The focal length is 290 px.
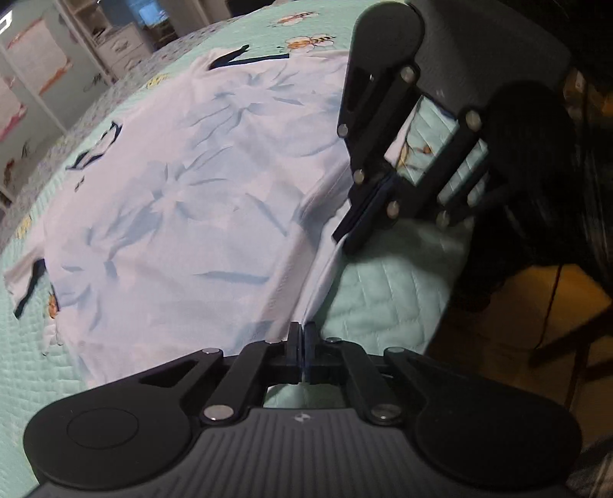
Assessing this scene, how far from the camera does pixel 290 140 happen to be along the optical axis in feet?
0.817

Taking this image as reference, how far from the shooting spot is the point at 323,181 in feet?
0.659

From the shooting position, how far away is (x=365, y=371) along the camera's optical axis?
0.086m

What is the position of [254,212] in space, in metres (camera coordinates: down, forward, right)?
(-0.036, 0.214, -0.036)

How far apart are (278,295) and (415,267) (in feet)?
0.275

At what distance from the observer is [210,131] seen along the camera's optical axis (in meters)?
0.309

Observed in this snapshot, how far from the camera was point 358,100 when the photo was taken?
0.435 feet

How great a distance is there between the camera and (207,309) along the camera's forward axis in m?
0.181

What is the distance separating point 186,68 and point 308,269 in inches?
28.12

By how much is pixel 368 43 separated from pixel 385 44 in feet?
0.034

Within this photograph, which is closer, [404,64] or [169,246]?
[404,64]

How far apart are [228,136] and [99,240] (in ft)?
0.639

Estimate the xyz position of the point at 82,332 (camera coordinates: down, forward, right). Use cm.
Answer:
(7.0, 20.9, -21.1)

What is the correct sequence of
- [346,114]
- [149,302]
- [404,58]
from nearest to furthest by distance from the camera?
[404,58]
[346,114]
[149,302]

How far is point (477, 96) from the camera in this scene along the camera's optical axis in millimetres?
90

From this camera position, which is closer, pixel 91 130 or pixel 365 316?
pixel 365 316

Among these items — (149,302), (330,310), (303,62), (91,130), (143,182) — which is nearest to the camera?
(330,310)

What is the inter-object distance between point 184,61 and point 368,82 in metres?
0.852

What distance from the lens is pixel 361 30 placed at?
114mm

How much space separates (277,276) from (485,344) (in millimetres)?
551

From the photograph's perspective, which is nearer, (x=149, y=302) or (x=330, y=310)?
(x=330, y=310)

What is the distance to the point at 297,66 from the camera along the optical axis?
0.347 meters

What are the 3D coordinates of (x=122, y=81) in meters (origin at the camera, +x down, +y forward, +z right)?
(-0.874, 0.983, -0.876)
